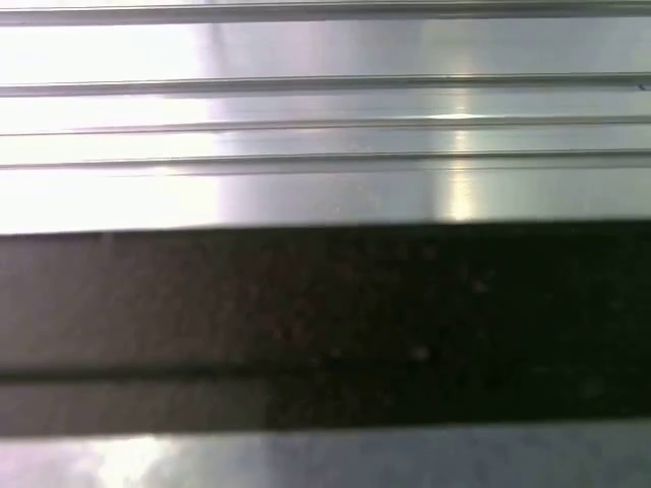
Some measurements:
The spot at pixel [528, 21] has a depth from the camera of 0.20 m.
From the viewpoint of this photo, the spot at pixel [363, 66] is 0.20 m away.
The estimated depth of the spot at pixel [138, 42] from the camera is 0.20 m.
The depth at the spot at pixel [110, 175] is 0.20 m.
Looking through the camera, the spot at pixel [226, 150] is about 0.20 m away.
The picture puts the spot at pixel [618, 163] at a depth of 0.20 m.
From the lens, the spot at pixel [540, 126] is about 0.20 m away.
